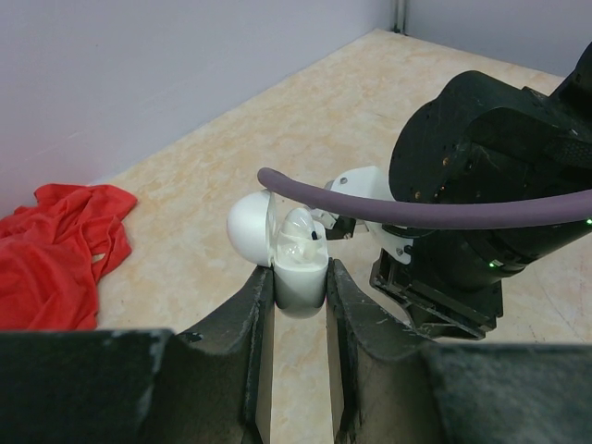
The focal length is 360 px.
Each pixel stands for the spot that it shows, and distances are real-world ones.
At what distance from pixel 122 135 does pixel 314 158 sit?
32.1 centimetres

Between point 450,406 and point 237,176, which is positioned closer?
point 450,406

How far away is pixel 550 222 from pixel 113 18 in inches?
23.43

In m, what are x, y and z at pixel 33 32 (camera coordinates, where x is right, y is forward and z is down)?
(-0.341, 0.457, -0.242)

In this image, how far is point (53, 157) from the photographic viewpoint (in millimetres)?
546

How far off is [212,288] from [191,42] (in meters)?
0.413

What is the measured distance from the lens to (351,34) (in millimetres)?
814

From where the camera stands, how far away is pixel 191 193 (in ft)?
1.815

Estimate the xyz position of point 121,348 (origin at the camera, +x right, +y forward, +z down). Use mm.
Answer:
(-17, 33, 12)

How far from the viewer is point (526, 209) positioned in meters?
0.109

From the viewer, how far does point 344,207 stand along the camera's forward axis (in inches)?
4.90

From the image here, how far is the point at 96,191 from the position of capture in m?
0.569

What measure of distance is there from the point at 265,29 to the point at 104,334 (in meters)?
0.733

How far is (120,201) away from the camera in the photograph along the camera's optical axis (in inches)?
21.86

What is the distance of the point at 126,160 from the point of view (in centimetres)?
62.1

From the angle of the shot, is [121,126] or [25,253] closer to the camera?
[25,253]

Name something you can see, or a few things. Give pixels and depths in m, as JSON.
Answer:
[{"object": "seated earbud", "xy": [298, 236], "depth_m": 0.129}, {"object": "open white charging case", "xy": [252, 227], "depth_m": 0.126}]

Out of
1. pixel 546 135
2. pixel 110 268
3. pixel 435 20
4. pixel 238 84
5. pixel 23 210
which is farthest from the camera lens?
pixel 435 20
